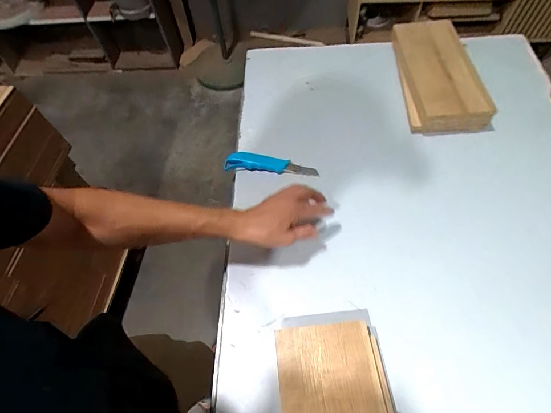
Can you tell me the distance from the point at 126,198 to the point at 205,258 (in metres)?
1.147

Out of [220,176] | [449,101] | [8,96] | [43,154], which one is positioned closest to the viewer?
[449,101]

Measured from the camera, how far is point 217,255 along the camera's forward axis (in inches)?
60.63

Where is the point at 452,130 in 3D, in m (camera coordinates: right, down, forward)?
(0.363, -0.156, 0.652)

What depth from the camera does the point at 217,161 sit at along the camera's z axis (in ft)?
5.727

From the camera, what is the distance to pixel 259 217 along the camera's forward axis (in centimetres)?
48.1

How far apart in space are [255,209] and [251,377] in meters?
0.254

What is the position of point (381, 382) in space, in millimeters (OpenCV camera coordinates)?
(143, 238, 431)

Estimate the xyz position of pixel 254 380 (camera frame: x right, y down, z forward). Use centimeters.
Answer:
(-3.2, 26.0, 47.6)

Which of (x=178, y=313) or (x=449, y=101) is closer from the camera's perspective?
(x=449, y=101)

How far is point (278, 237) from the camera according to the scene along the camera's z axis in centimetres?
46.2

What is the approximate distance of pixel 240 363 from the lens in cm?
48.9

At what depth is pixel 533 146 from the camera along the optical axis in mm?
643

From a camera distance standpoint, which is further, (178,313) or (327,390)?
(178,313)

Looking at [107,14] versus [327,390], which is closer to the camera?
[327,390]

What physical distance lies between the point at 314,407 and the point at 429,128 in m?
0.551

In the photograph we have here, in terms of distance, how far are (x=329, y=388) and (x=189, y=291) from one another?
4.026 ft

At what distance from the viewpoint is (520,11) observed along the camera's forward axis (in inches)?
70.75

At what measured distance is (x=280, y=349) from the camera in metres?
0.451

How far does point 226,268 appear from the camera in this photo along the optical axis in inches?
22.51

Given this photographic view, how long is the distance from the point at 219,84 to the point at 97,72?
952mm

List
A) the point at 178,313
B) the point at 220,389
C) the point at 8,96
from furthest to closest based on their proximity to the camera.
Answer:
the point at 178,313, the point at 8,96, the point at 220,389

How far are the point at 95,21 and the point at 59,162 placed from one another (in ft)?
5.853
